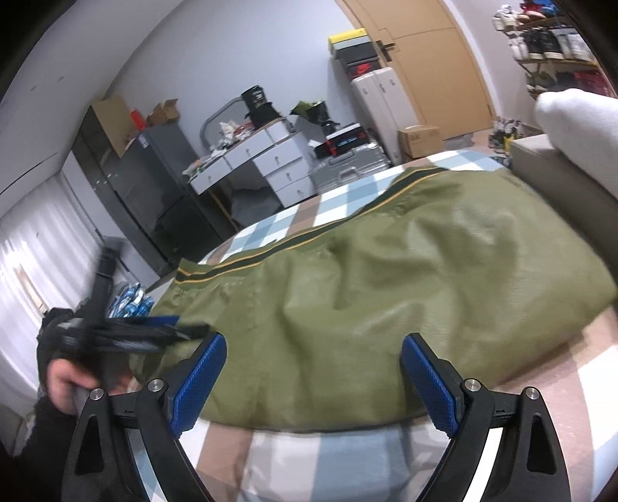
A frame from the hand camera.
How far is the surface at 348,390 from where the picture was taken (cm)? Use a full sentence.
Looking through the camera, the surface at 348,390 is about 12.8 cm away.
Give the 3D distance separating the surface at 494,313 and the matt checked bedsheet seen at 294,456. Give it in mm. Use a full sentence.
The surface at 494,313 and the matt checked bedsheet seen at 294,456 sit about 173 mm from each other.
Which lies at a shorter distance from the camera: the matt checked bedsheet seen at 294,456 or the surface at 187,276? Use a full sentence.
Of the matt checked bedsheet seen at 294,456 and the surface at 187,276, the lower depth value goes to the matt checked bedsheet seen at 294,456.
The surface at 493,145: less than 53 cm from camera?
No
